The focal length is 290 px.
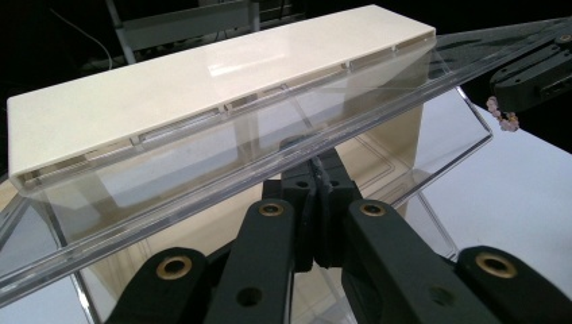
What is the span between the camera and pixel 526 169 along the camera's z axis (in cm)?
46.0

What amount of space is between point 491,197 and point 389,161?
24.6 cm

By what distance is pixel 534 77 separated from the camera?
17.6cm

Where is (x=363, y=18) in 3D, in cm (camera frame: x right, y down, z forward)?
(6.2, -11.3, 22.9)

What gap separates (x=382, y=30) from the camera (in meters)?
0.21

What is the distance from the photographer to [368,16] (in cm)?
23.2

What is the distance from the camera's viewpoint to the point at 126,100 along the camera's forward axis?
150 millimetres

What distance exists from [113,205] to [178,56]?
0.12 m

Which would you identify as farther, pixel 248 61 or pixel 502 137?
pixel 502 137

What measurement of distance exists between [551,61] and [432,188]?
270 mm

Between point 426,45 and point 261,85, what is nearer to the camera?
point 261,85

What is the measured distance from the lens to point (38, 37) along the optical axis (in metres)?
1.43

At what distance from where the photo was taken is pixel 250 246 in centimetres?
6.1

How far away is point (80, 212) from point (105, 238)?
0.03m

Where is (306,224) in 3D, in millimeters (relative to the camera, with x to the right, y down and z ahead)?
(6, 18, 82)

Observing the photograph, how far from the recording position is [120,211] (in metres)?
0.10

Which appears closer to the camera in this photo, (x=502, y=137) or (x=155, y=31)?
(x=502, y=137)

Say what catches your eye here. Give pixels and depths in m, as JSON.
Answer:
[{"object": "cream panel", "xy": [203, 74], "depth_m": 0.169}]
